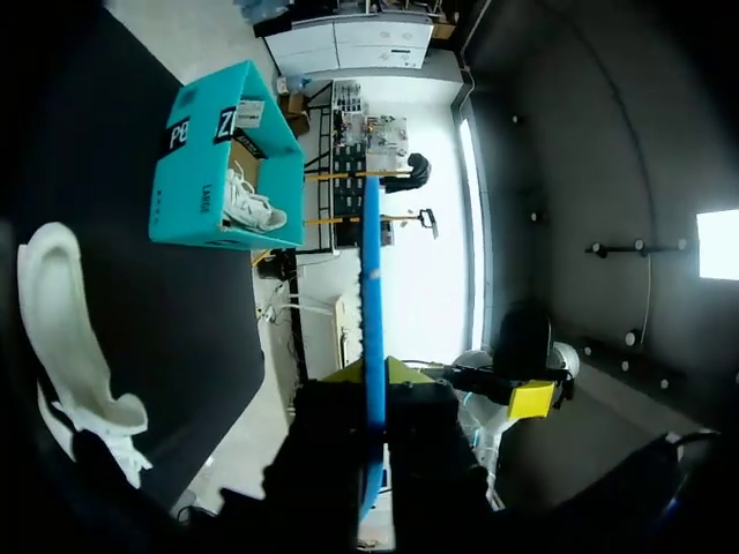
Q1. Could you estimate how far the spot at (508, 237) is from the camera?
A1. ~3.01 metres.

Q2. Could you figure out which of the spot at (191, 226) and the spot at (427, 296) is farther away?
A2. The spot at (427, 296).

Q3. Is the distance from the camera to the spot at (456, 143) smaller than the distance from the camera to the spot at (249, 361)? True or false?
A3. False.

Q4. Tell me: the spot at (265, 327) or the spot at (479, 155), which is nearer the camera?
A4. The spot at (265, 327).

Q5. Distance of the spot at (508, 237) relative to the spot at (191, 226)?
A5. ~3.50 metres.

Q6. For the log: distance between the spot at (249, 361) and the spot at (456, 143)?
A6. ~3.78 metres.

